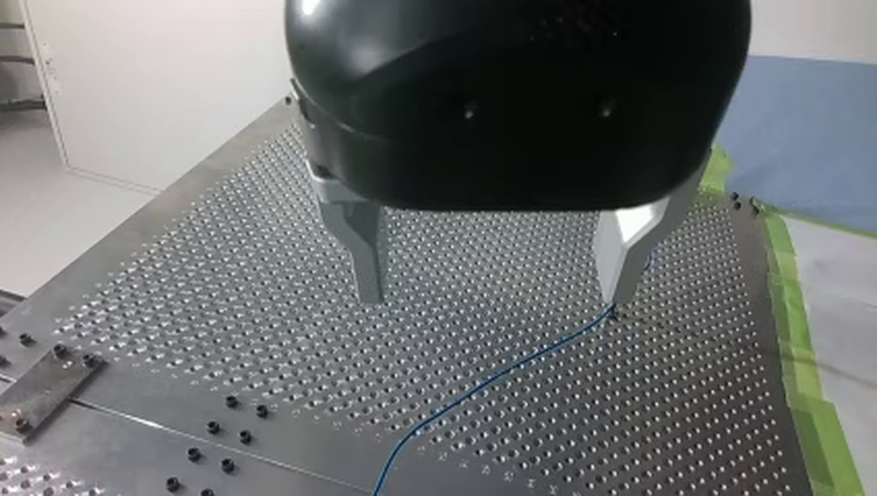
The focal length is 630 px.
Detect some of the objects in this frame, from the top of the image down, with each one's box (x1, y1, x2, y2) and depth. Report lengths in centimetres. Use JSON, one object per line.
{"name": "green tape", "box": [701, 145, 732, 194], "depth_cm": 104.8}
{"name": "green tape", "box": [763, 207, 865, 496], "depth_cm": 61.1}

